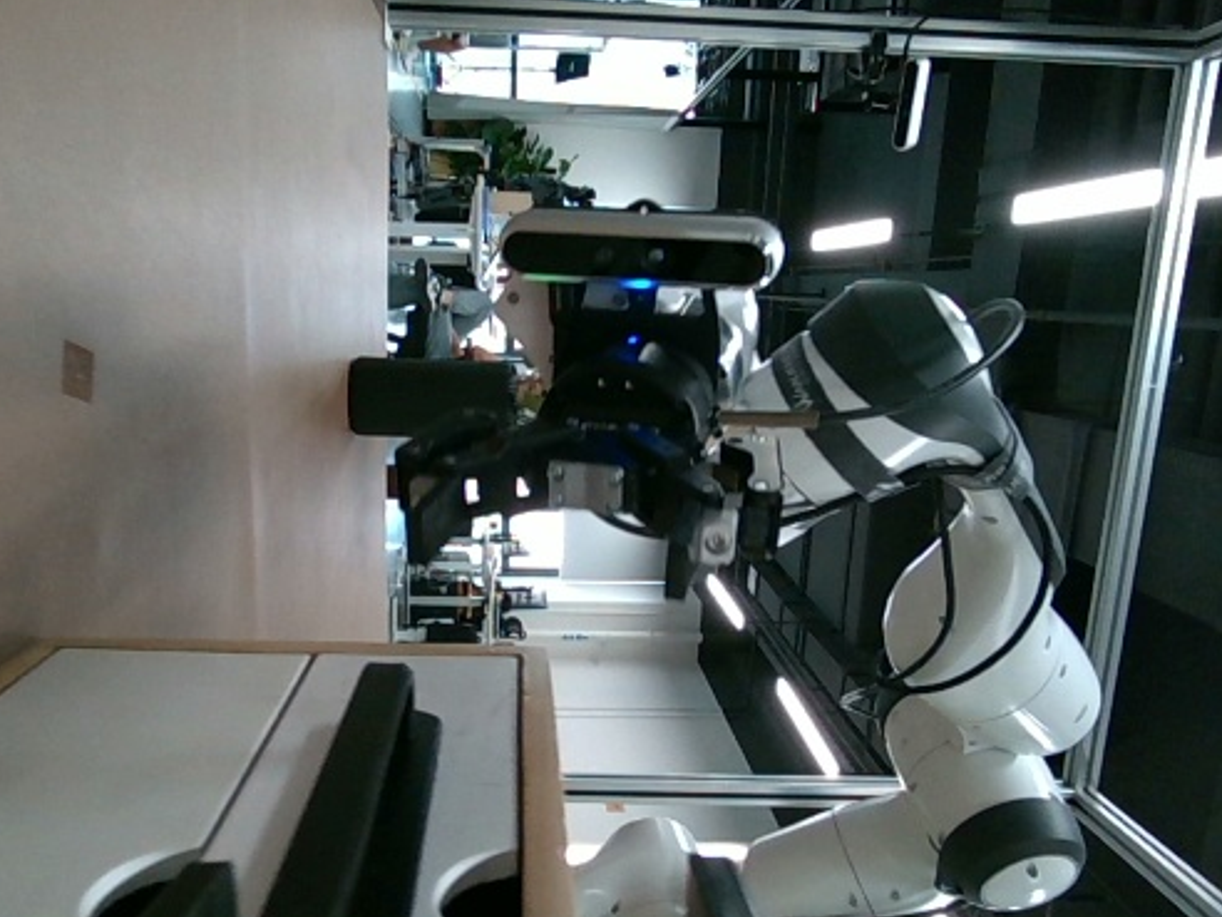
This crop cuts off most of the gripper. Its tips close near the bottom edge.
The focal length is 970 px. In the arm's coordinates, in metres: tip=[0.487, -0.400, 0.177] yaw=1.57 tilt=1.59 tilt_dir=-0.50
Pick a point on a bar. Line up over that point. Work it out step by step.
Bar: at (346, 875)
Spot straight below the gripper: left of the picture
Offset right in the picture ≈ -0.013 m (measured in the arm's xy plane; from this camera angle, the point appears right of the landing spot)
Offset up in the picture ≈ -0.013 m
Picture right, in the arm's axes = (cos(yaw), sin(yaw)) = (cos(1.57), sin(1.57)) = (0.001, 1.000)
Picture up, in the arm's axes = (-sin(yaw), cos(yaw)) = (-1.000, 0.001)
Move = offset right * picture right + offset up * picture up = -0.013 * (0.001, 1.000) + (-0.013) * (-1.000, 0.001) = (0.013, -0.013) m
New position = tip + move = (0.487, -0.400) + (0.013, -0.013) = (0.500, -0.413) m
Distance to move = sqrt(0.013^2 + (-0.013)^2) = 0.018 m
Lined up to begin with (within 0.02 m)? 0.018 < 0.02, so yes
